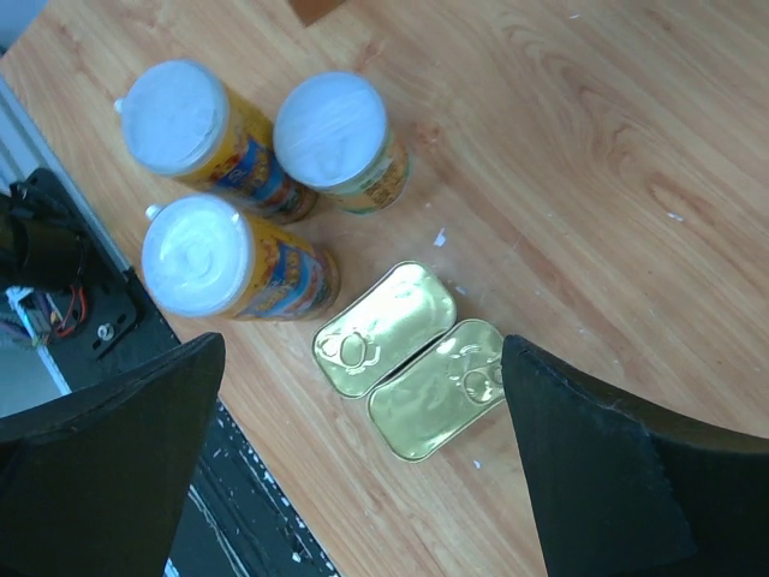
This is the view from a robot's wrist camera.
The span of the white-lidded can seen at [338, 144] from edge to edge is 7 cm.
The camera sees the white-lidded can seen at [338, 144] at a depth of 29 cm.
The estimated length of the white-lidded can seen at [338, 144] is 10 cm.
